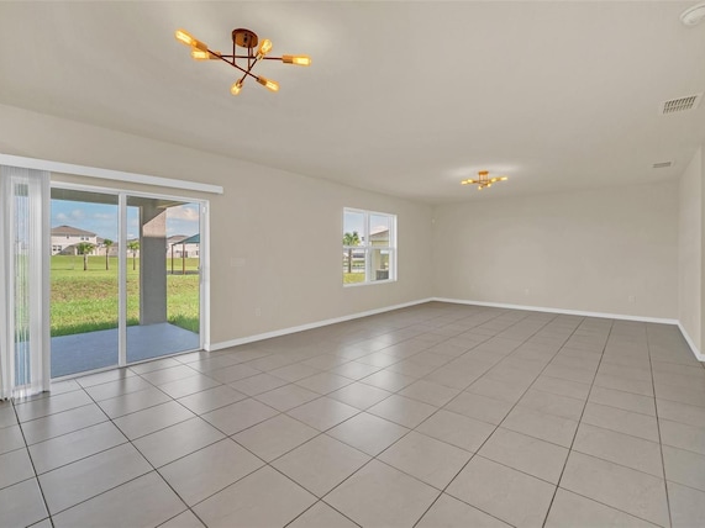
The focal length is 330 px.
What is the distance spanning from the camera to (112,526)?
1643mm

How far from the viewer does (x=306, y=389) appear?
10.7 ft

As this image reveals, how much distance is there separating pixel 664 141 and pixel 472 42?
350 cm

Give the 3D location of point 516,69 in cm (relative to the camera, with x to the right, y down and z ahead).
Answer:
(124, -146, 244)

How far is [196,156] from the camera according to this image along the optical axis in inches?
174

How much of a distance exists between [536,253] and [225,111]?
22.9ft

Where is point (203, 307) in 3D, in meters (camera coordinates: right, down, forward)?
(-2.07, 0.61, 4.62)

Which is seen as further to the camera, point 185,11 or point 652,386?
point 652,386

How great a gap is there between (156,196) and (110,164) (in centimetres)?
55

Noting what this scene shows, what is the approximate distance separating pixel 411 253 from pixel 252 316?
4.71 meters

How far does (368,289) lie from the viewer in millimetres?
7200

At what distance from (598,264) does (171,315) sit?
7.95 m

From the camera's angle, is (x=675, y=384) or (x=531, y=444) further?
(x=675, y=384)

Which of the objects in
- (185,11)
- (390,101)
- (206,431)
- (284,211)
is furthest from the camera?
(284,211)

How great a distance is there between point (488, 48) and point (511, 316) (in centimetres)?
585

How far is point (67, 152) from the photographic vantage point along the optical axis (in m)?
3.48

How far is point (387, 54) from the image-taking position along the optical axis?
2283mm

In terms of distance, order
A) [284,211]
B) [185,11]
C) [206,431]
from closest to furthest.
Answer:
[185,11] → [206,431] → [284,211]

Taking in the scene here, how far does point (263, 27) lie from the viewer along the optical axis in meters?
2.07

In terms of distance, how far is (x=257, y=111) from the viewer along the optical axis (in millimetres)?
3245

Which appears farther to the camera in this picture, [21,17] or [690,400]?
[690,400]

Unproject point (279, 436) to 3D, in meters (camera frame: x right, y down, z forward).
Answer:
(-0.53, 1.27, 2.43)

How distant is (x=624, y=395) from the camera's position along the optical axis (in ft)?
9.97
